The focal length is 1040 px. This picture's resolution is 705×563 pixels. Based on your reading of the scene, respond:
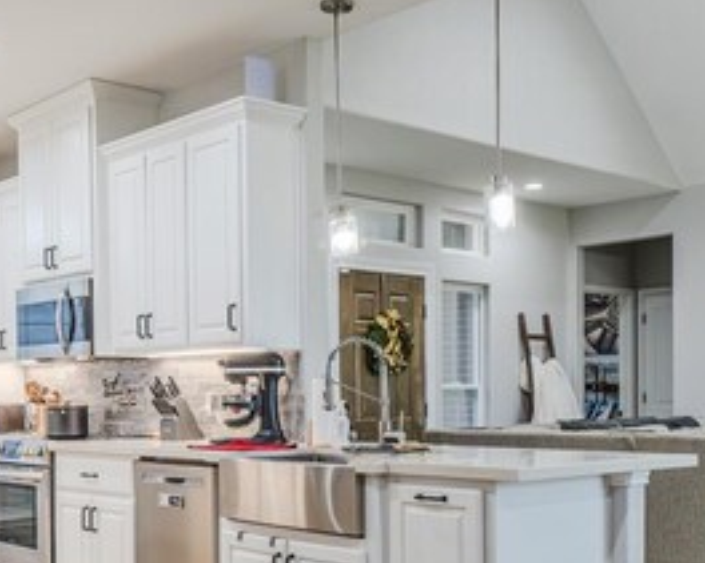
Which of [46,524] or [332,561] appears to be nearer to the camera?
[332,561]

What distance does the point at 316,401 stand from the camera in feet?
14.9

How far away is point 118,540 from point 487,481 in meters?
2.27

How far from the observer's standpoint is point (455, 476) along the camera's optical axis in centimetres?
318

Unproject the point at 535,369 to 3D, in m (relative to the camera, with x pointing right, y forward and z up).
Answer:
(1.58, 9.04, -0.78)

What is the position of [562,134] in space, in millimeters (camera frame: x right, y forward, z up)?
(1482, 7664, 1015)

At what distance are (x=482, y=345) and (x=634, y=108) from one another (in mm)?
2199

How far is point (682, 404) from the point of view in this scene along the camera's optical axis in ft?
29.1

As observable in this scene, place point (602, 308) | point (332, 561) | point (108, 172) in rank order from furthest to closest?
point (602, 308)
point (108, 172)
point (332, 561)

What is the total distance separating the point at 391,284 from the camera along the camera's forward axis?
7.89m

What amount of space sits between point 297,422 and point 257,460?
0.94 m

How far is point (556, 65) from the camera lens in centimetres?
770

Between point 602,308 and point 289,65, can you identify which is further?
point 602,308

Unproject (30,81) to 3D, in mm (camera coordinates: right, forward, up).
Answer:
(-1673, 5496, 1021)

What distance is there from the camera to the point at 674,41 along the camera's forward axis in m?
8.04

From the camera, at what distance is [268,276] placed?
4.74 meters

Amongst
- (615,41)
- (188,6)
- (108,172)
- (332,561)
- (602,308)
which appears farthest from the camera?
(602,308)

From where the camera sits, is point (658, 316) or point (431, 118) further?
point (658, 316)

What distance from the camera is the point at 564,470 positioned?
323 centimetres

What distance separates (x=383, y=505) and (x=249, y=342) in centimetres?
143

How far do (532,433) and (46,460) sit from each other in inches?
97.4

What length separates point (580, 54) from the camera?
26.1ft

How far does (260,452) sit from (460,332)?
181 inches
